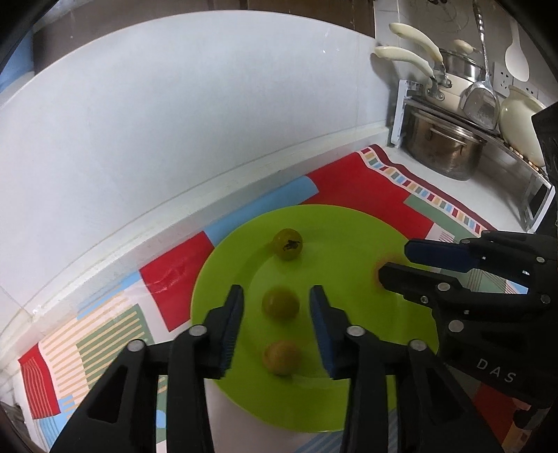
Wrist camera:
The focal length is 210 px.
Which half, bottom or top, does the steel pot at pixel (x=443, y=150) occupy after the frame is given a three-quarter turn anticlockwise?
bottom
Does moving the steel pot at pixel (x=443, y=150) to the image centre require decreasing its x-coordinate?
yes
